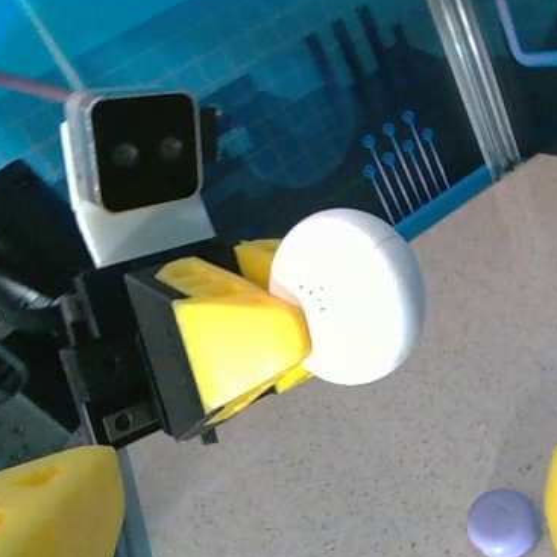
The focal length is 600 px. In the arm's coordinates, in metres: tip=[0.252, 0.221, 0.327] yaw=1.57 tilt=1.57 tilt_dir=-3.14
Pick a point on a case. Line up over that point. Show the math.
Case: pixel (351, 296)
Going straight down, the gripper lands: below the picture
Offset right in the picture ≈ 0.002 m
Offset up in the picture ≈ 0.065 m
Picture right, in the arm's axes = (cos(yaw), sin(yaw)) = (cos(1.57), sin(1.57)) = (0.001, 1.000)
Picture up, in the arm's axes = (-sin(yaw), cos(yaw)) = (-1.000, 0.001)
Move = offset right × picture right + offset up × picture up = 0.002 × (0.001, 1.000) + 0.065 × (-1.000, 0.001) = (-0.065, 0.002) m
New position = tip + move = (0.252, 0.221) + (-0.065, 0.002) = (0.187, 0.223) m
Distance to move = √((-0.065)² + 0.002²) = 0.065 m
Lined up before the move (within 0.02 m)? 0.065 ≥ 0.02, so no
